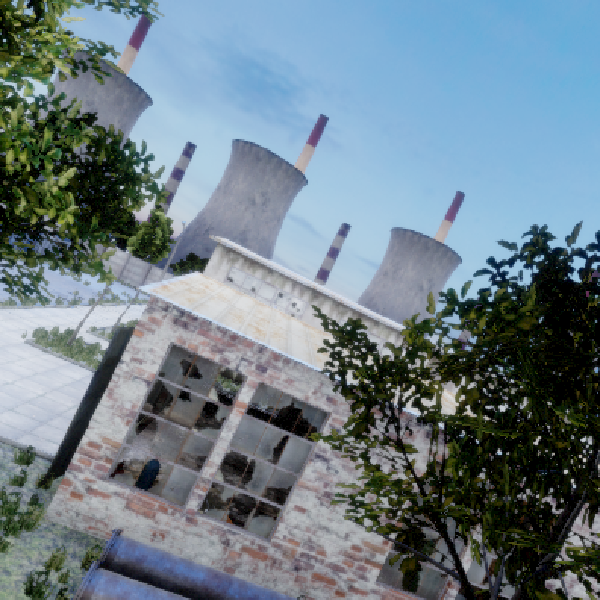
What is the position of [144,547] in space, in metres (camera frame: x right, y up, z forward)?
(-2.56, -4.16, 8.12)

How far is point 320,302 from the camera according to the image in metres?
32.8

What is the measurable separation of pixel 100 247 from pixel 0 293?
3726 centimetres

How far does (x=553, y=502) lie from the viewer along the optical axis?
10788 millimetres

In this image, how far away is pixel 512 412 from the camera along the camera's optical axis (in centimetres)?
522

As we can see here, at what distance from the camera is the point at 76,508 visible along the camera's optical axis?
1008 cm

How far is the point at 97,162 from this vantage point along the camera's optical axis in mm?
7949

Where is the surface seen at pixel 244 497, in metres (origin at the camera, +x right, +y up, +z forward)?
(-1.66, -6.16, 14.85)

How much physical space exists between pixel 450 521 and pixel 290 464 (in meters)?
7.50

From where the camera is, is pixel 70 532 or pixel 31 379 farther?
pixel 31 379

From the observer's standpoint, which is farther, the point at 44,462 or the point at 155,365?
the point at 44,462

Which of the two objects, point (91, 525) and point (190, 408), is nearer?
point (91, 525)

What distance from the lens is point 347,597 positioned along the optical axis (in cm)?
1045

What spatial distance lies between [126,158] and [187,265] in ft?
198

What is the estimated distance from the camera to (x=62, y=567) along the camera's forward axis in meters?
8.60

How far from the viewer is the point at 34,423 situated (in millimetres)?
14128

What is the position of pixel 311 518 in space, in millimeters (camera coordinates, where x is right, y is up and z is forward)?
(277, -4847, 10398)

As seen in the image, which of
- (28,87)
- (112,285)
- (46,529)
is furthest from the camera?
(112,285)

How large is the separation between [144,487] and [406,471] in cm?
637

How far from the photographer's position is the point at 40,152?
24.2 ft

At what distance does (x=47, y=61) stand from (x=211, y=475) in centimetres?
778

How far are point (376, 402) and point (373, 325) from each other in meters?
27.1

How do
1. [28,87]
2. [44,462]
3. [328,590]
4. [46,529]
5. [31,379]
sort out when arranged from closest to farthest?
[28,87], [46,529], [328,590], [44,462], [31,379]
